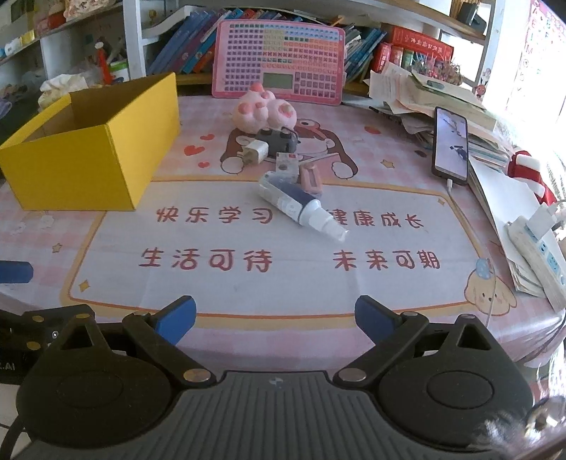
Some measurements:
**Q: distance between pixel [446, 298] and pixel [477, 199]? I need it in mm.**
approx. 263 mm

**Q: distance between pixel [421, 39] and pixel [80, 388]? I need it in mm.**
approx. 899 mm

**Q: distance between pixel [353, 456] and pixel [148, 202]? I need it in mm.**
approx. 336 mm

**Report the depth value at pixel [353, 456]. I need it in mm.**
approx. 32 mm

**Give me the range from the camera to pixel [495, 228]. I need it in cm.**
approx. 30.5 cm

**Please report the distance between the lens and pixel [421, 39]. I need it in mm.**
approx. 516 mm

